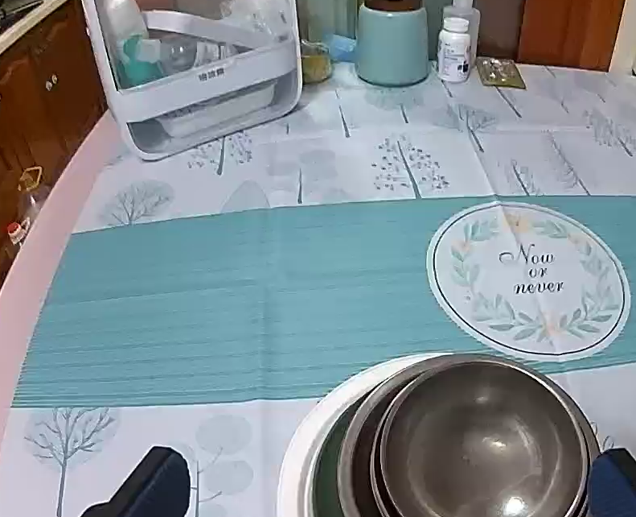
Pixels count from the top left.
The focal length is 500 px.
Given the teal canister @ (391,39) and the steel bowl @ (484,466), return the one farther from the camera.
the teal canister
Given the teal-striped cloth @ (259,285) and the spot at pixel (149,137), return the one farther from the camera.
the spot at pixel (149,137)
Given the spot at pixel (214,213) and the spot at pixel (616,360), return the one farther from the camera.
the spot at pixel (214,213)
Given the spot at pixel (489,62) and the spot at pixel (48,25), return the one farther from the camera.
the spot at pixel (48,25)
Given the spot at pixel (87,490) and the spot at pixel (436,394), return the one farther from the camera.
the spot at pixel (87,490)
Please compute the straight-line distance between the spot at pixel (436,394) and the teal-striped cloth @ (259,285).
24.2 centimeters
